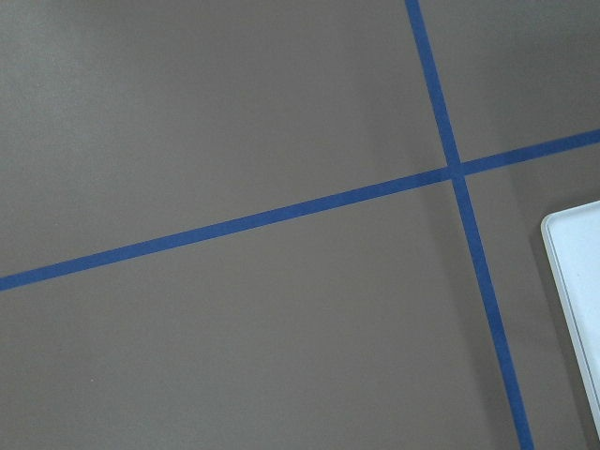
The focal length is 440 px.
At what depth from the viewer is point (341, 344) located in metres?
0.328

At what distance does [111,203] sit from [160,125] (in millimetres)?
72

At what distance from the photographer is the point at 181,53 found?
338 mm

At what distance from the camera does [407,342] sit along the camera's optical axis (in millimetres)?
326

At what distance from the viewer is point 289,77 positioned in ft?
1.099

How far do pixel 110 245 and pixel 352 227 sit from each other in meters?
0.187

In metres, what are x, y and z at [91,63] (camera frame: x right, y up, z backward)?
(-0.164, 0.129, -0.341)

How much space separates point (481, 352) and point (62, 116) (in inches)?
14.49

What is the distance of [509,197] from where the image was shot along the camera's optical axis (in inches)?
12.86

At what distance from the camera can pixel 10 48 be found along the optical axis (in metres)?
0.343

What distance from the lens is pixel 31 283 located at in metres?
0.337

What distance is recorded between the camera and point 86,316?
1.100ft

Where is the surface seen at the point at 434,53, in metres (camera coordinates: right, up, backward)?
(0.102, 0.132, -0.332)

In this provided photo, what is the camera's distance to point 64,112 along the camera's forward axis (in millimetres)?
340

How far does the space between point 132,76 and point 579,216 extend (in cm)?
35.5

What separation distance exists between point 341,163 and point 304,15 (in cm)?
11.8

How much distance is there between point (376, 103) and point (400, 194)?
0.072 meters

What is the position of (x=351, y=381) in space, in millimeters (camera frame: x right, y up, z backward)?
(38, -115, -327)
